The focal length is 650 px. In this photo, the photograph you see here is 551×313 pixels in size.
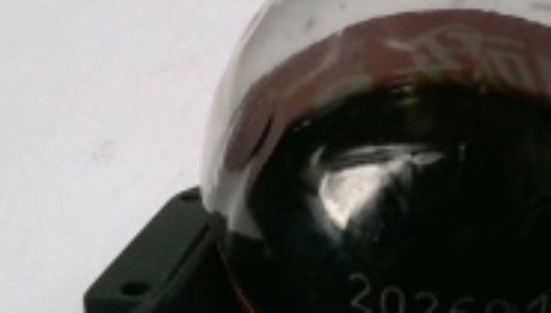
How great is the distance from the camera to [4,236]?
0.819 ft

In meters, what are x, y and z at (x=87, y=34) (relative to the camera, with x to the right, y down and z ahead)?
(-0.081, -0.053, 0.315)

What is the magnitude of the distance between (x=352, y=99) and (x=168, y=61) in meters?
0.239

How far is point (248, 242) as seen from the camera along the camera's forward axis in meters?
0.077

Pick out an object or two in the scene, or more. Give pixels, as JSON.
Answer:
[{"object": "small clear cola bottle", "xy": [472, 231]}]

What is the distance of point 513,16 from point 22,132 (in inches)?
9.84

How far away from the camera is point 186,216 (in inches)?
3.85

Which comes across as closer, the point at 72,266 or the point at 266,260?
the point at 266,260

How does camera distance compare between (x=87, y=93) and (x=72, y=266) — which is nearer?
(x=72, y=266)

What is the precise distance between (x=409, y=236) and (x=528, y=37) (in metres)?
0.023

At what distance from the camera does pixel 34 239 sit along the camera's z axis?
0.247 m

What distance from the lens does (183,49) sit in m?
0.303

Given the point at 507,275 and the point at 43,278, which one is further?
the point at 43,278

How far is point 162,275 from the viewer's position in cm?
8.3

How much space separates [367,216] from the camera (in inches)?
2.63

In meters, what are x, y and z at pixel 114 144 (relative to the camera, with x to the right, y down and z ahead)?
(-0.061, -0.004, 0.272)

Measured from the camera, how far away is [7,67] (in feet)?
1.006

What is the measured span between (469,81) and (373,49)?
0.011 metres
